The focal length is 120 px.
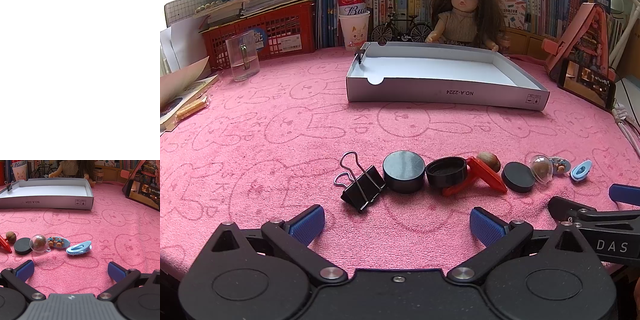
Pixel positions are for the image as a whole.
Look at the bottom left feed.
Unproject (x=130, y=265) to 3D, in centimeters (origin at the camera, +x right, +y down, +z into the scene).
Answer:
(7.8, 4.0, 16.5)

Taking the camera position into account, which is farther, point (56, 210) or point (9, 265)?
point (56, 210)

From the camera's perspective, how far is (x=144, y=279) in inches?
3.16

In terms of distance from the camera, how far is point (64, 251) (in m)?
0.177

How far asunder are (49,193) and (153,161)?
0.414m

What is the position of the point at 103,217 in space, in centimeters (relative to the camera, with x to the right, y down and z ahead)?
(5.5, -5.4, 26.9)

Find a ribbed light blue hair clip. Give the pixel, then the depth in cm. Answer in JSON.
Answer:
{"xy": [78, 250], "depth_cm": 17.0}

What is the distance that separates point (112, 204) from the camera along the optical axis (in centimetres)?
33.2

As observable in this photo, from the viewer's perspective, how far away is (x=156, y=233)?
0.236m

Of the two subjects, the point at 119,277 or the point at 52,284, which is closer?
the point at 119,277

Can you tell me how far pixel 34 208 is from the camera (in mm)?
274

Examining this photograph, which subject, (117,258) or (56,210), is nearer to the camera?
(117,258)

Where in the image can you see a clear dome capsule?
[38, 243]

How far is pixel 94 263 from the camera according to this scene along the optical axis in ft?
0.545

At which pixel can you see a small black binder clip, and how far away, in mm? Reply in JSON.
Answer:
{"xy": [10, 186], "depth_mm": 345}

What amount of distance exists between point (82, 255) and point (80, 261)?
0.012 m

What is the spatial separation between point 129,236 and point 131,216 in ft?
0.306

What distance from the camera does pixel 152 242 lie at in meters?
0.211

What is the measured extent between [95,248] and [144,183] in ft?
1.165

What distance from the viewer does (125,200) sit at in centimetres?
37.5
